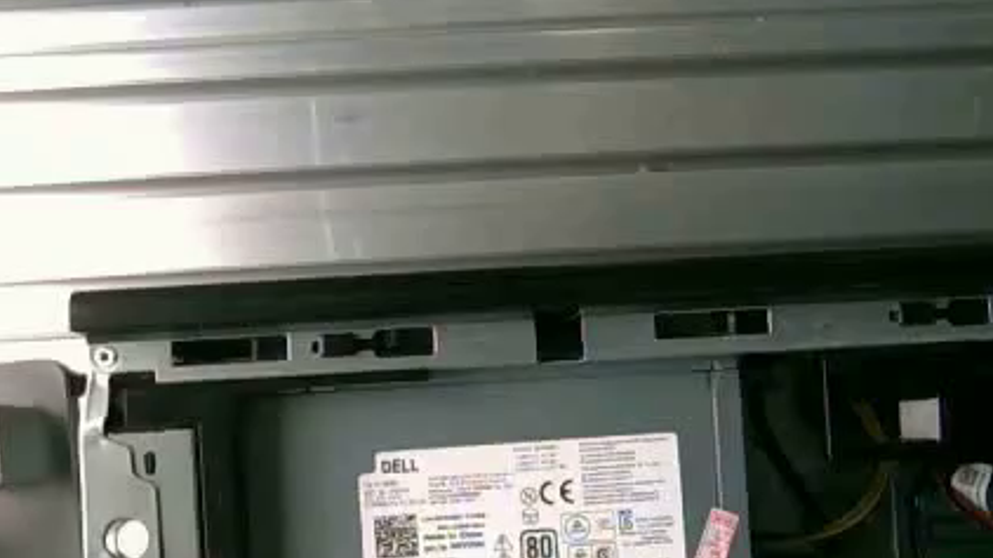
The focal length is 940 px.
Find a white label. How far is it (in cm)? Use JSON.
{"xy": [518, 528], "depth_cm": 22.4}
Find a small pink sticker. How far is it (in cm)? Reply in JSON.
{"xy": [723, 526], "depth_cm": 22.5}
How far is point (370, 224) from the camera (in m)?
0.383
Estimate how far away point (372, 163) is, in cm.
38.4
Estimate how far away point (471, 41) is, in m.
0.386
